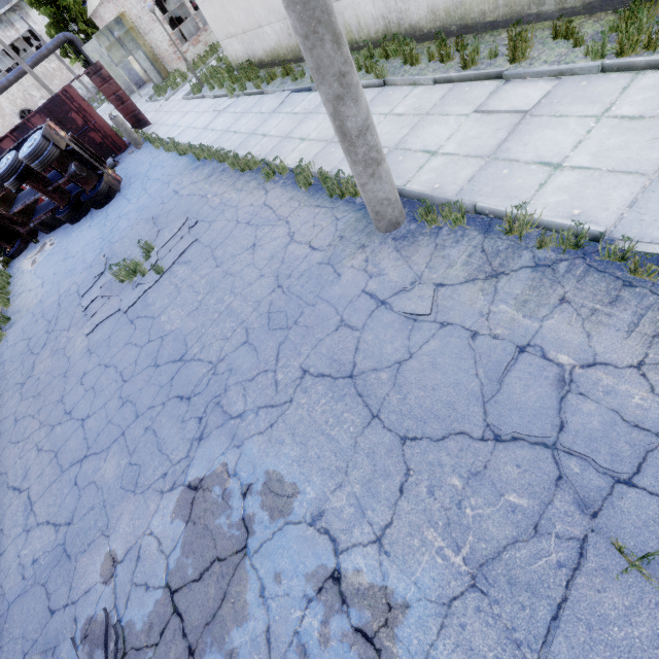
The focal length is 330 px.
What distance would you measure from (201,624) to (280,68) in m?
16.1

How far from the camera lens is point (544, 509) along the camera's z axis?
262 centimetres

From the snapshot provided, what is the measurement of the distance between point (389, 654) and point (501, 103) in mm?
7389

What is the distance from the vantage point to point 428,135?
605 cm

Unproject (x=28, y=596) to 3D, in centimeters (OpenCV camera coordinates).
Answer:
(-402, 357, 440)

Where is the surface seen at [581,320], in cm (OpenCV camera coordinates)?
(248, -9, 324)

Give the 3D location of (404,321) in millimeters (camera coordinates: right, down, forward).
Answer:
(936, -97, 4133)

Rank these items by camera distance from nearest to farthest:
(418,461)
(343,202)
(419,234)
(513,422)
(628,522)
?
(628,522) → (513,422) → (418,461) → (419,234) → (343,202)

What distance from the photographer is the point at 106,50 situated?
22.0 metres

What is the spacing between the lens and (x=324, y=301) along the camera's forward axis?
16.2 feet

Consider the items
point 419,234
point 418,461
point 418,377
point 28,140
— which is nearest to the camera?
point 418,461

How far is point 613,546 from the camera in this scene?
2355mm

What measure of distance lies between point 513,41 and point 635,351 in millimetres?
6044

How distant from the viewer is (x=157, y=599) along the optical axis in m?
3.61

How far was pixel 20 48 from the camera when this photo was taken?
49812 millimetres

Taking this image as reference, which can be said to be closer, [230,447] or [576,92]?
[230,447]

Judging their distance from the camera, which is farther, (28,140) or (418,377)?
(28,140)

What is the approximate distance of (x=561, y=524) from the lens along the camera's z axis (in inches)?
98.6

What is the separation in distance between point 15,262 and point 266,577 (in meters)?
18.4

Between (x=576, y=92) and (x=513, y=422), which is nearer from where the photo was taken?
(x=513, y=422)

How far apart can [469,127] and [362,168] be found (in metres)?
2.70

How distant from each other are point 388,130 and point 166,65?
2584 centimetres

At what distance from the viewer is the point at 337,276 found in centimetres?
511
